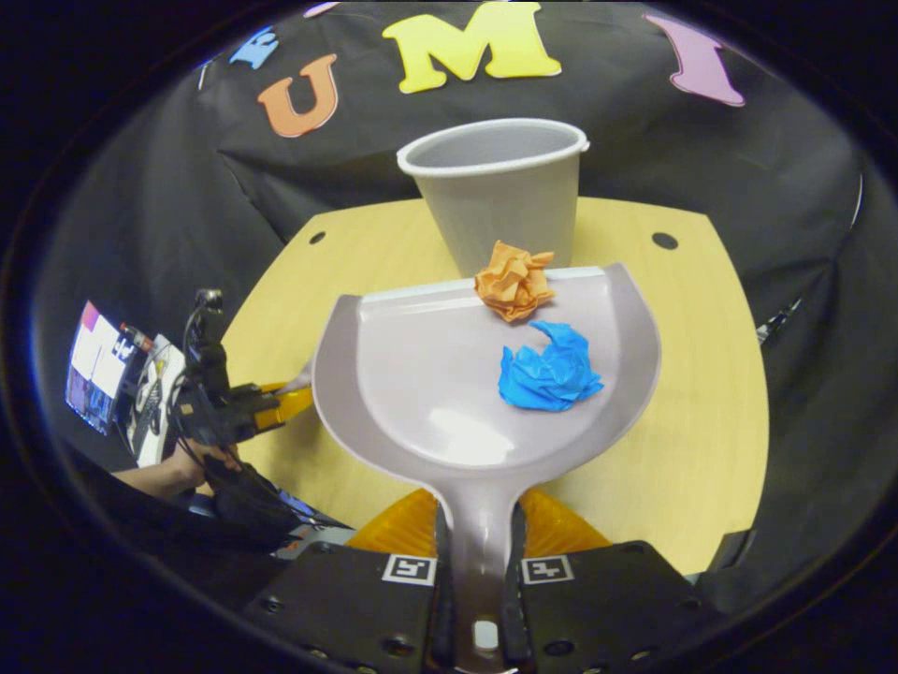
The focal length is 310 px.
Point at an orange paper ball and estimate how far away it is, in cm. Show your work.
Pixel: (514, 280)
Endpoints: (474, 275), (553, 292)
Size in pixels = sqrt((553 - 474)^2 + (292 - 275)^2) = 81 px
Actual size: about 4.9 cm
Depth = focal length * actual size / size in pixels = 310 * 4.9 / 81 = 18.8 cm
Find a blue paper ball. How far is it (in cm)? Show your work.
Pixel: (549, 368)
Endpoints: (501, 363), (593, 369)
Size in pixels = sqrt((593 - 501)^2 + (369 - 363)^2) = 92 px
Actual size: about 5.0 cm
Depth = focal length * actual size / size in pixels = 310 * 5.0 / 92 = 16.8 cm
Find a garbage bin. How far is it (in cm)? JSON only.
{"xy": [495, 187], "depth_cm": 25.5}
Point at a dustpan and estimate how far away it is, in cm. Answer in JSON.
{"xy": [441, 393], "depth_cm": 17.4}
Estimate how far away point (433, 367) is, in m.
0.181
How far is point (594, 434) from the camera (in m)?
0.143
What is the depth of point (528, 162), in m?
0.226
